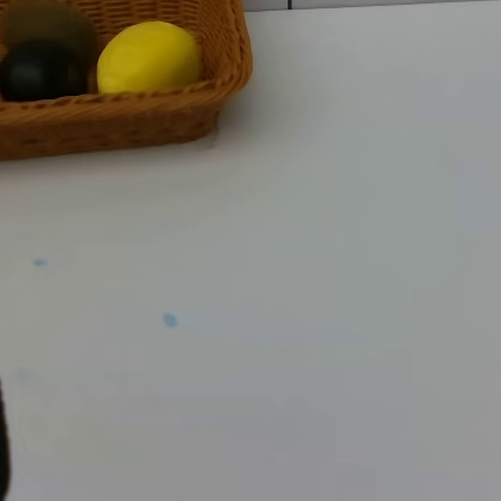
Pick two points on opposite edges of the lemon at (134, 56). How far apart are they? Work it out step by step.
Real size ≈ 7.3 cm
Edge pixels: (100, 58), (199, 54)
Size in pixels = √((199 − 100)² + (58 − 54)²) = 99 px
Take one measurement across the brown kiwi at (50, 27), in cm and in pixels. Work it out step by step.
Real size ≈ 8.1 cm
Edge pixels: (3, 17), (96, 37)
Size in pixels = √((96 − 3)² + (37 − 17)²) = 95 px
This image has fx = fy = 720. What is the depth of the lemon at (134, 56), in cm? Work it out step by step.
Depth = focal length × real size / size in pixels = 720 × 7.3 / 99 = 53.1 cm
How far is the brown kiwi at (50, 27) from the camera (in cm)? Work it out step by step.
Depth = focal length × real size / size in pixels = 720 × 8.1 / 95 = 61.4 cm
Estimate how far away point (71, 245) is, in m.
0.49
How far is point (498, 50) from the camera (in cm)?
62.2
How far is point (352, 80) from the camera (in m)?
0.60
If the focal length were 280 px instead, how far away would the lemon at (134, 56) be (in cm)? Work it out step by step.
Depth = focal length × real size / size in pixels = 280 × 7.3 / 99 = 20.6 cm
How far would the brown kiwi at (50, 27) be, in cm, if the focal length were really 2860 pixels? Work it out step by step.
Depth = focal length × real size / size in pixels = 2860 × 8.1 / 95 = 243.9 cm
